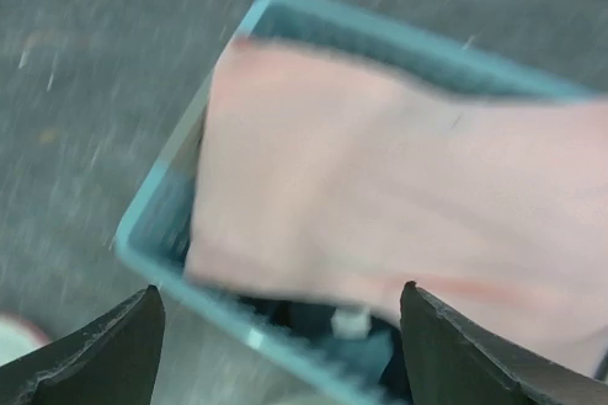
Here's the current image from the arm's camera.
[INFO] the pink fabric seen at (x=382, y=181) left/right of gripper: right
[INFO] fingertip-to-basket seen at (x=479, y=79) distance (centimetres): 23.6
[INFO] distance from camera to the pink fabric (centimetres): 31.2
